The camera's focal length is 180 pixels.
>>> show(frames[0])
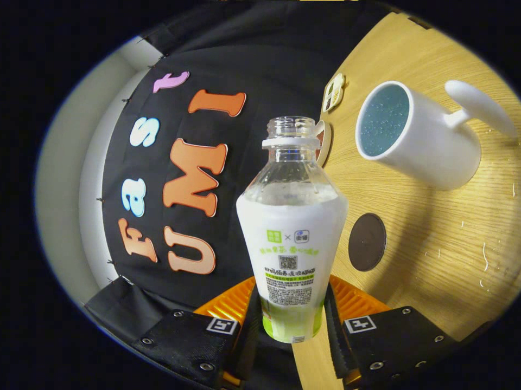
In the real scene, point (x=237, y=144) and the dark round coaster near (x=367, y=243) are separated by 0.680 meters, point to point.
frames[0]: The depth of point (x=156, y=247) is 0.828 meters.
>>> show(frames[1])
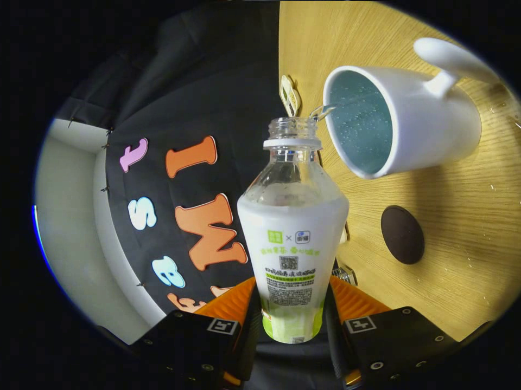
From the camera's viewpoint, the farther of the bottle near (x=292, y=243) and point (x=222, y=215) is point (x=222, y=215).
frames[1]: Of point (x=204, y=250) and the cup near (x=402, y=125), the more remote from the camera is point (x=204, y=250).
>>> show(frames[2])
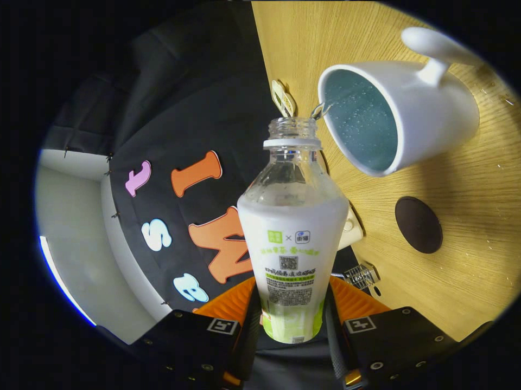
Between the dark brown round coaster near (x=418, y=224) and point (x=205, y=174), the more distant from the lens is point (x=205, y=174).
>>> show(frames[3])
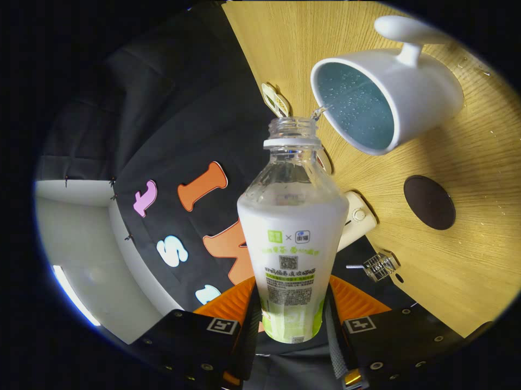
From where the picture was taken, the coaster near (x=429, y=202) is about 0.176 meters away.
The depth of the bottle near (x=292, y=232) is 0.074 meters.
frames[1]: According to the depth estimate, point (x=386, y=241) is 0.257 meters from the camera.
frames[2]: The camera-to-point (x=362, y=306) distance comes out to 0.073 meters.
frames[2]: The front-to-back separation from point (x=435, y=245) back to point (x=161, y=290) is 0.748 meters.
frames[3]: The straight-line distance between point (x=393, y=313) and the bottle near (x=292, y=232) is 0.076 meters.
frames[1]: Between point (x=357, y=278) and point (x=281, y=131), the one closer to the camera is point (x=281, y=131).
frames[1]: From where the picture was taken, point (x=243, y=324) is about 0.071 meters away.
